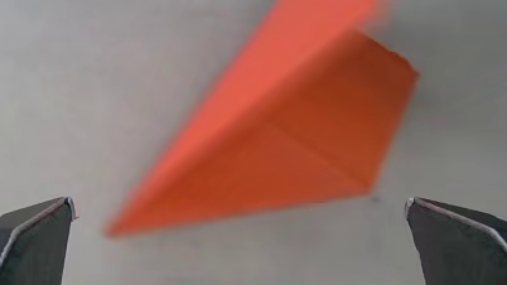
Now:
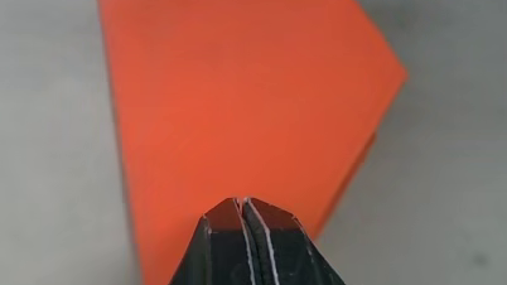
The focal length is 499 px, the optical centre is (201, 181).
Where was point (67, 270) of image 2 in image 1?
[110, 145]
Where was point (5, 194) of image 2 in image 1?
[84, 100]
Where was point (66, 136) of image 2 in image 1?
[125, 76]
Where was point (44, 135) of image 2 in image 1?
[112, 73]
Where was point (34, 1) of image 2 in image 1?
out of view
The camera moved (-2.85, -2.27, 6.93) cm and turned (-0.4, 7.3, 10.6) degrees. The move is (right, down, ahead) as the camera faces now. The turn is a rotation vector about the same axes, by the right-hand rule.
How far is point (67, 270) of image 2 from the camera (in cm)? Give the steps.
Same point in image 1: (110, 145)
Lens distortion: small
Without the rotation = (110, 145) rotated by (0.4, -7.3, -10.6) degrees = (37, 164)
Parallax in y = 164 - 270 = -106 px
Pixels from centre = 164 - 181 = -17 px
Depth = (focal length × move down - pixels from centre × move ahead) / parallax = (499 × (-2.27) - (-17) × 6.93) / (-106) = (-1132.73 - (-117.81)) / (-106) = -1014.92 / (-106) = 9.6 cm
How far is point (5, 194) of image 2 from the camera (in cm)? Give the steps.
Same point in image 1: (84, 100)
Lens distortion: small
Without the rotation = (84, 100) rotated by (0.4, -7.3, -10.6) degrees = (1, 123)
Parallax in y = 123 - 194 = -71 px
Pixels from centre = 123 - 181 = -58 px
Depth = (focal length × move down - pixels from centre × move ahead) / parallax = (499 × (-2.27) - (-58) × 6.93) / (-71) = (-1132.73 - (-401.94)) / (-71) = -730.79 / (-71) = 10.3 cm
